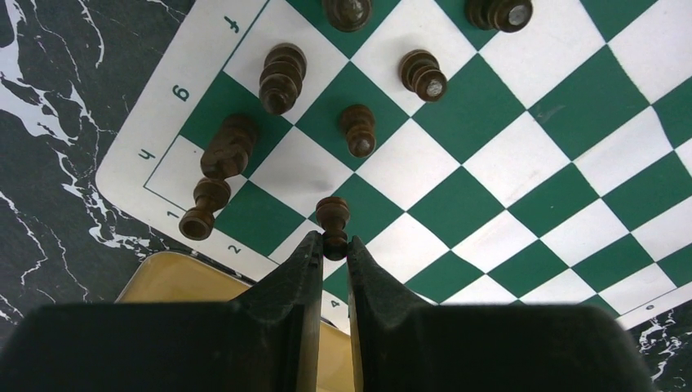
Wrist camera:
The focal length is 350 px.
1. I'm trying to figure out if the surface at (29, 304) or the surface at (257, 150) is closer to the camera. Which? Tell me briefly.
Looks like the surface at (257, 150).
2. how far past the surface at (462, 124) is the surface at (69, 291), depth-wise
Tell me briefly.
Something like 5.8 centimetres.
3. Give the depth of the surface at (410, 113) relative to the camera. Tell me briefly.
Approximately 15.5 centimetres.
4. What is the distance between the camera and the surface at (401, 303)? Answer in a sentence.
It's 7.7 centimetres away.
